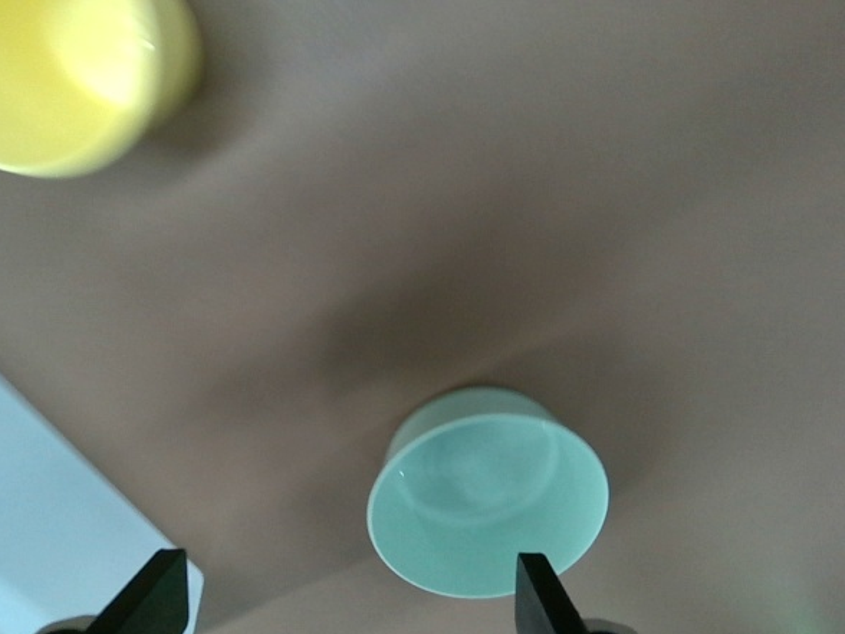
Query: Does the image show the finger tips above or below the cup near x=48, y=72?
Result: Below
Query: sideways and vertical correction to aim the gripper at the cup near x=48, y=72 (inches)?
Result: Left 4.7in, up 6.4in
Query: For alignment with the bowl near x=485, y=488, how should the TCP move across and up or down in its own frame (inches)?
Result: Right 2.6in, down 1.3in
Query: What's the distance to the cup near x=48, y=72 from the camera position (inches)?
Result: 8.2in
